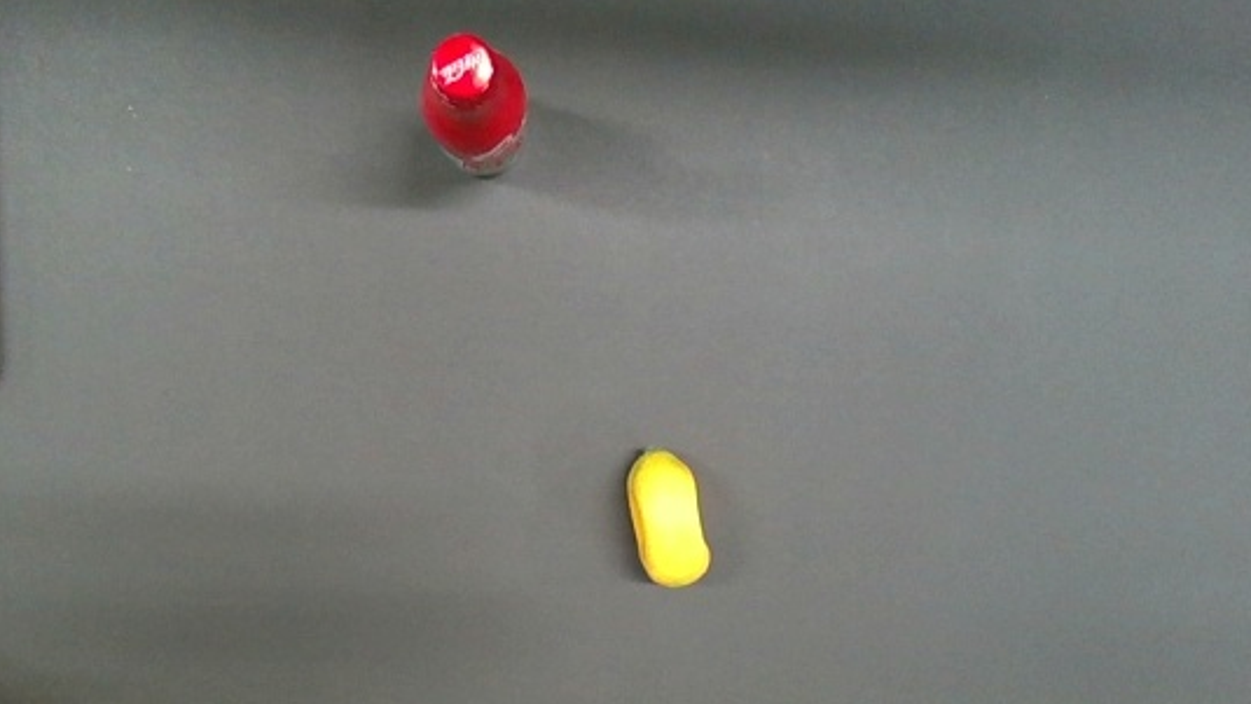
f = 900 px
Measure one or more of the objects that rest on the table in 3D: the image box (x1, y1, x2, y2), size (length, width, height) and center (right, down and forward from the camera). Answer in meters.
red bottle: [421, 33, 526, 178]; [0.044, 0.043, 0.184]; [-0.073, -0.113, 0.463] m

